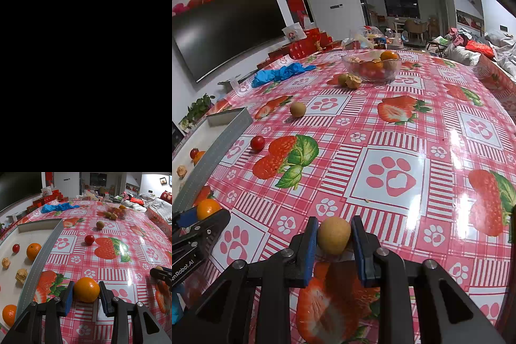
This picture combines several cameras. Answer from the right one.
Which is the more distant of the point at x=349, y=176 and the point at x=312, y=312?
the point at x=349, y=176
Estimate the true distance between the point at x=312, y=312 and the kiwi near x=334, y=235. Give it in m.
around 0.067 m
closer to camera: the point at x=315, y=242 or the point at x=434, y=110?
the point at x=315, y=242
For the kiwi near x=334, y=235 and the point at x=416, y=274, which is farther from the camera?
the kiwi near x=334, y=235
Which lies at the greater depth: the point at x=228, y=76 or the point at x=213, y=248?
the point at x=228, y=76
Find the real distance, not the image one, between the point at x=213, y=248 and the point at x=434, y=110. Give it in m.
around 0.349 m
